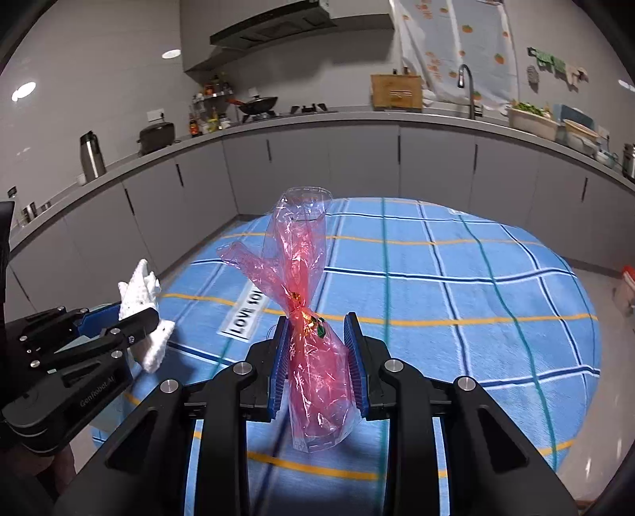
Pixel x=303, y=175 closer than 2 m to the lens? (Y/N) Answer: Y
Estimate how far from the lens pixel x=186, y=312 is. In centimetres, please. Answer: 26.9
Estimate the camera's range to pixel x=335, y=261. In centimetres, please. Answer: 33.9
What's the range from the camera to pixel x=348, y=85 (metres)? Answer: 1.508
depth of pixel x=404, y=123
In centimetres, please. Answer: 108.5
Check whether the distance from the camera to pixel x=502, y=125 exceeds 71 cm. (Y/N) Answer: Y
